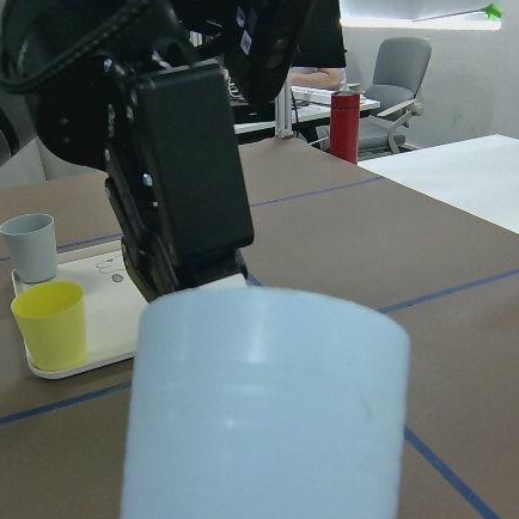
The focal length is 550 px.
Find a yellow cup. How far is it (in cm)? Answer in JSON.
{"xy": [49, 315], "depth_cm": 62.4}
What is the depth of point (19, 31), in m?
0.252
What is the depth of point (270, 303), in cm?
9.9
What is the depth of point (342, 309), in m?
0.101
